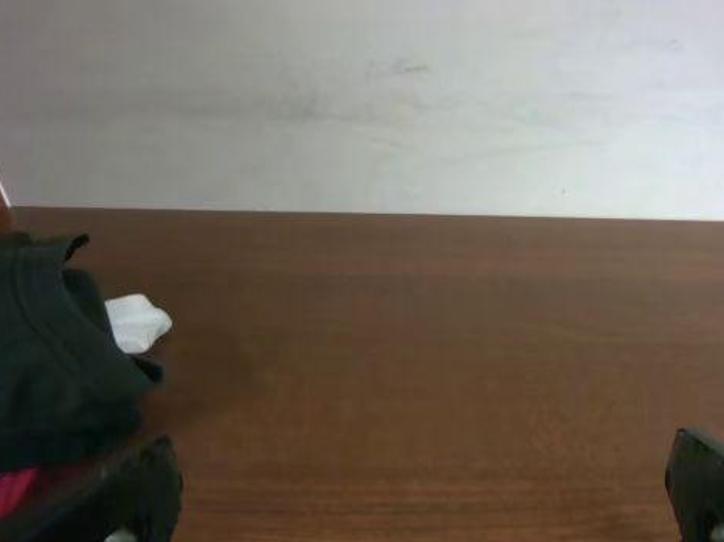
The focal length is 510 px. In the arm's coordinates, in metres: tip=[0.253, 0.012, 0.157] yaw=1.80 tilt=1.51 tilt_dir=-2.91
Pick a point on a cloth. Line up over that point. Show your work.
Cloth: pixel (39, 386)
Spot straight below the gripper: below the image
Error right in the image ≈ -0.194 m
Error up in the image ≈ 0.124 m
Image right, in the arm's axes = (cos(yaw), sin(yaw)) = (cos(1.80), sin(1.80)) = (-0.227, 0.974)
Image up, in the arm's axes = (-sin(yaw), cos(yaw)) = (-0.974, -0.227)
Move = error right · image right + error up · image up = -0.194 · (-0.227, 0.974) + 0.124 · (-0.974, -0.227) = (-0.077, -0.217) m
Goal = tip + move = (0.253, 0.012) + (-0.077, -0.217) = (0.176, -0.205) m
Distance to move = √((-0.077)² + (-0.217)²) = 0.230 m
Lined up before the move (within 0.02 m)? 0.230 ≥ 0.02, so no
